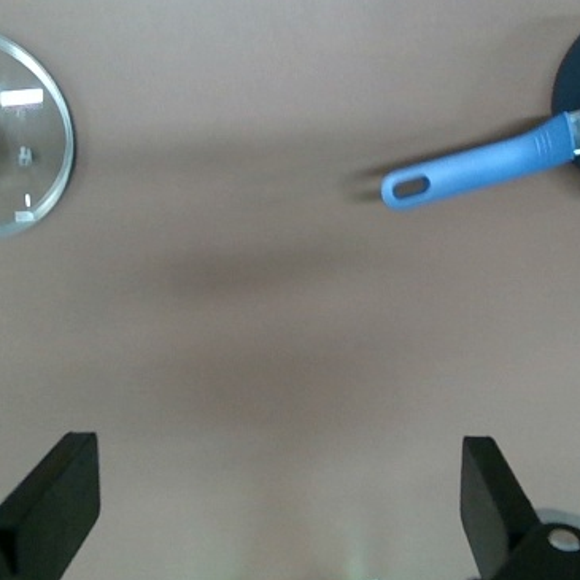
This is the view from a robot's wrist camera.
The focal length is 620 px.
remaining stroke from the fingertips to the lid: 34.7 cm
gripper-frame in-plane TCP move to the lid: 25.5 cm to the left and 7.0 cm up
